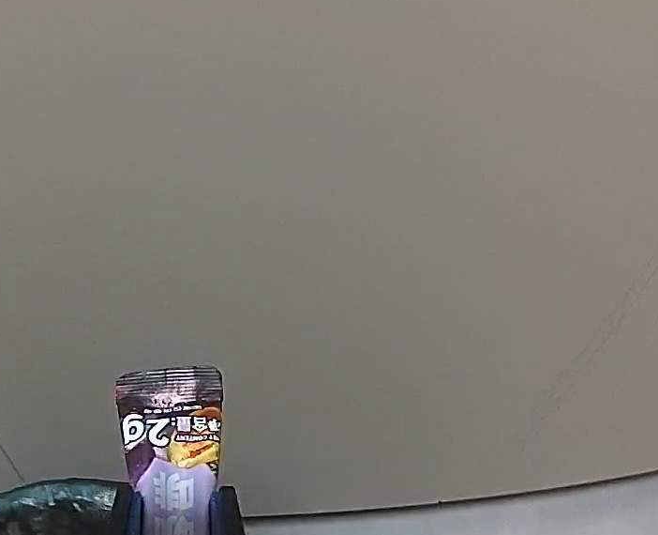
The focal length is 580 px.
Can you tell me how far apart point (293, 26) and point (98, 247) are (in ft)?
0.393

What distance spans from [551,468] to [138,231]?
0.485 m

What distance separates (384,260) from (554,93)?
0.347 feet

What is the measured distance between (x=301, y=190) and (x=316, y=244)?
0.031m

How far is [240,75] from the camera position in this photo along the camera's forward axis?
0.179m

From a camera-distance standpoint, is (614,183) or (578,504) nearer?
(614,183)

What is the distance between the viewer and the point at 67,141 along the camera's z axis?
0.183 meters

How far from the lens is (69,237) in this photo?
216 mm

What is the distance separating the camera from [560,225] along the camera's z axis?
0.843ft

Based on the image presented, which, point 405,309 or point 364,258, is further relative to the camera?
point 405,309

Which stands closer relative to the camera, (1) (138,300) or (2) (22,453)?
(1) (138,300)

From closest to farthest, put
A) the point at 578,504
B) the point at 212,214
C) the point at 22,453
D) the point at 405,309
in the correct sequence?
the point at 212,214
the point at 405,309
the point at 22,453
the point at 578,504

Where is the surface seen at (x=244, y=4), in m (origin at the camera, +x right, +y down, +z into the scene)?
(-0.021, -0.080, 0.161)

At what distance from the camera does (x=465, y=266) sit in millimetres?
269

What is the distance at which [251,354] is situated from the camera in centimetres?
29.6

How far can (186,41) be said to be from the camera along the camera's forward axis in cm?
16.6

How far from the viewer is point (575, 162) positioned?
9.00 inches

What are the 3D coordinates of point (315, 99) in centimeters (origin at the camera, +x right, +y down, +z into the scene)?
(-0.3, -5.7, 19.1)

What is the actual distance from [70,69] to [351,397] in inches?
9.89

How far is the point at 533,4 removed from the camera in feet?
0.566

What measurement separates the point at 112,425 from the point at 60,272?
14.7cm

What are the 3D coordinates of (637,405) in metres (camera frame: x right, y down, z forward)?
(0.276, 0.103, 0.444)

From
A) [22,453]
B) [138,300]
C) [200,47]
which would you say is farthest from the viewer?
[22,453]
